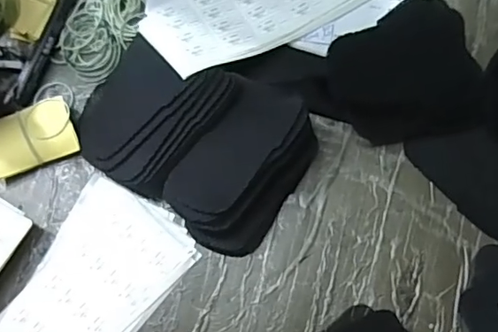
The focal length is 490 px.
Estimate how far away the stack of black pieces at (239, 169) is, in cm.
48.6
